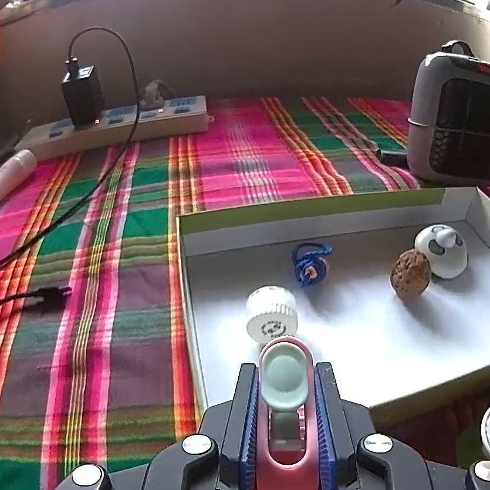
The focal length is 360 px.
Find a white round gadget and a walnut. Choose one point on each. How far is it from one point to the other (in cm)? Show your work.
White round gadget: pixel (270, 305), depth ~ 17.9 cm
Walnut: pixel (409, 279), depth ~ 20.5 cm
Difference in the image plane ~ 8.2 cm
Depth difference = 20.5 - 17.9 = 2.6 cm
Total distance = sqrt(difference in the image plane**2 + depth difference**2) = sqrt(8.2**2 + 2.6**2) = 8.6 cm
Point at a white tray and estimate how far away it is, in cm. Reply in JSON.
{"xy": [403, 358], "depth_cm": 19.2}
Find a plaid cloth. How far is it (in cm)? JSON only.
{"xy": [44, 392], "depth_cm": 16.3}
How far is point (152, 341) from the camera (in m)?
0.192
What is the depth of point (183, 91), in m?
0.495
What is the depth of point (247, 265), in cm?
23.6
